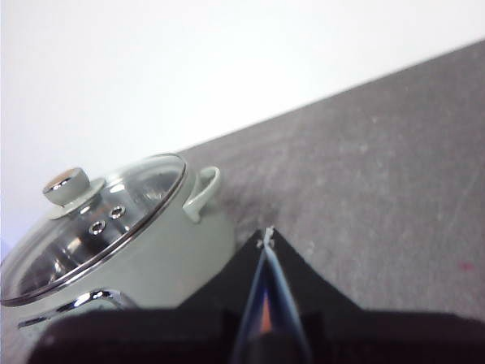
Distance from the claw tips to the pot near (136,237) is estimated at 23.2 cm.
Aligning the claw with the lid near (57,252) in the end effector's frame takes 26.3 cm left and 19.6 cm down.
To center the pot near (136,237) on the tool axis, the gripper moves 11.7 cm left and 10.6 cm down.
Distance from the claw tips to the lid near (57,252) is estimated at 43.2 cm.
